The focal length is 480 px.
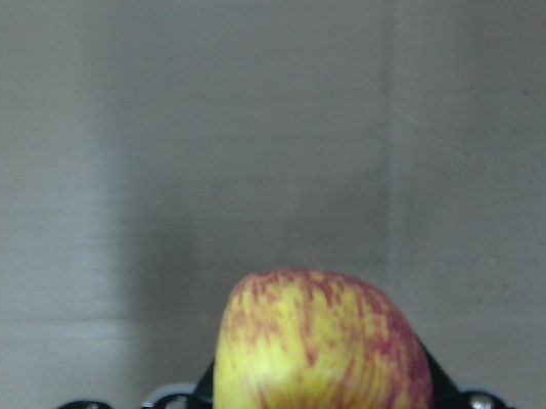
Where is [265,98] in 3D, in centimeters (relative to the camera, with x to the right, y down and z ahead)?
(-0.3, -4.8, 21.8)

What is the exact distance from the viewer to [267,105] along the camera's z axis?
8.62 inches

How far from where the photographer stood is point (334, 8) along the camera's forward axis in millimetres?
211

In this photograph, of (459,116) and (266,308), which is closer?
(266,308)

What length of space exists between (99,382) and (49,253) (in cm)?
7.1

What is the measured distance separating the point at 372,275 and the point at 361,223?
26 mm

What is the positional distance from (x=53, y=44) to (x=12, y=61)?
21 mm

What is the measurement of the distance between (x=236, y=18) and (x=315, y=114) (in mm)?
55

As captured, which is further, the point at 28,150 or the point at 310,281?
the point at 28,150

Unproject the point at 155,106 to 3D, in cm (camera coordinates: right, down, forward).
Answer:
(-5.4, -4.5, 22.1)

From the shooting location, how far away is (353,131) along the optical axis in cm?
21.9

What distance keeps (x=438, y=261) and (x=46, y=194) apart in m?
0.190

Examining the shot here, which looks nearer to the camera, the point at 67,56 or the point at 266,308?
the point at 266,308

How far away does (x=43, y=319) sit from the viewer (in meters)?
0.239

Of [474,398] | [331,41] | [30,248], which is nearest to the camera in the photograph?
[474,398]

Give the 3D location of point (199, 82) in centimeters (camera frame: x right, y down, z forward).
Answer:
(-3.3, -5.6, 21.9)

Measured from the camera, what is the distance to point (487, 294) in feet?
0.751

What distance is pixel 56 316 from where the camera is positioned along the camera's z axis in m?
0.239

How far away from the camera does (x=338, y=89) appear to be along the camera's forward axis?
0.217 metres

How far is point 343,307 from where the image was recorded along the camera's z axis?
0.115m

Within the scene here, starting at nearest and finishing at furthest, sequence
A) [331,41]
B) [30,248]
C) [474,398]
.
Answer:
[474,398] → [331,41] → [30,248]

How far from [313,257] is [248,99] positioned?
0.080 m

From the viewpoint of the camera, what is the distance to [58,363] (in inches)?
9.54
